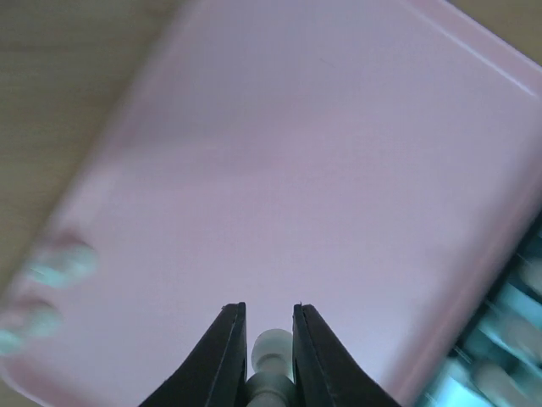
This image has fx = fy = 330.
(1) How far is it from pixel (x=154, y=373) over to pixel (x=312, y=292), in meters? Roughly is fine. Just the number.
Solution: 0.10
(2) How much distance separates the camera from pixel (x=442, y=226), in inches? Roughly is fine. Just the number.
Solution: 8
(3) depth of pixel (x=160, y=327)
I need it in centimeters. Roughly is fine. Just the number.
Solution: 19
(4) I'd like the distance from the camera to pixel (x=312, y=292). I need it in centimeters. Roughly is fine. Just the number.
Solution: 19
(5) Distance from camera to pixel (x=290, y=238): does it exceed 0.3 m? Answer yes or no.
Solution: no
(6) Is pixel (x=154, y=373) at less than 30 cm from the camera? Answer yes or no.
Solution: yes
